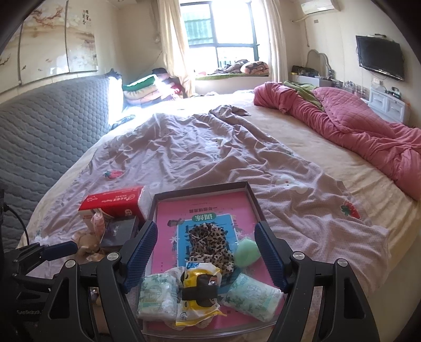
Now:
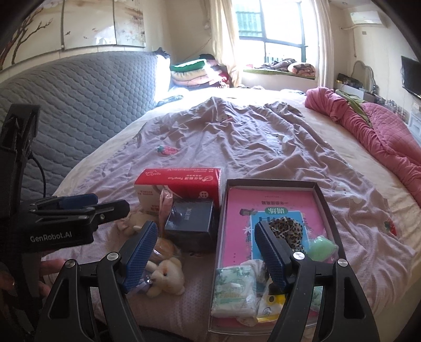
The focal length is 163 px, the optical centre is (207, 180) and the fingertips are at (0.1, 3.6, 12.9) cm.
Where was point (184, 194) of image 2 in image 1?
[114, 213]
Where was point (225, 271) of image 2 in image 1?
[147, 279]
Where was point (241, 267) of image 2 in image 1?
[161, 274]
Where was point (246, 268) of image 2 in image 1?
[164, 275]
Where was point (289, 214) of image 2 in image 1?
[217, 218]
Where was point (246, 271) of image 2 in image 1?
[163, 278]
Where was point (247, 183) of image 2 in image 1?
[175, 195]
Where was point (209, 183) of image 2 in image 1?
[131, 201]
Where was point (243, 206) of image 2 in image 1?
[171, 217]
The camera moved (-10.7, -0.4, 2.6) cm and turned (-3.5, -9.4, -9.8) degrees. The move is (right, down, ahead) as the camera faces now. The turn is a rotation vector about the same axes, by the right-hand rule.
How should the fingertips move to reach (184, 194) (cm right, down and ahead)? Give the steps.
Same point in image 1: (114, 213)
Lens distortion: too large to triangulate
Depth by eye ≈ 29.8 cm
Right of the camera = (x - centre x) * depth / focal length = (184 - 207) * 29.8 / 163 = -4.2 cm
Down from the camera = (y - centre y) * depth / focal length = (194 - 180) * 29.8 / 163 = 2.6 cm
Offset = (right, down, depth) - fingertips = (-4.2, 2.6, 29.8) - (0.1, 3.6, 12.9) = (-4.3, -1.0, 16.9) cm
Would the fingertips close on that exact spot? no
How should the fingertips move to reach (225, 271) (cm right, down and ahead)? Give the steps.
Same point in image 1: (147, 279)
Lens distortion: too large to triangulate
Depth by eye ≈ 20.5 cm
Right of the camera ≈ 2.6 cm
Down from the camera ≈ 13.1 cm
Offset = (right, down, depth) - fingertips = (2.6, 13.1, 20.5) - (0.1, 3.6, 12.9) = (2.5, 9.5, 7.6) cm
Would the fingertips close on that exact spot? no
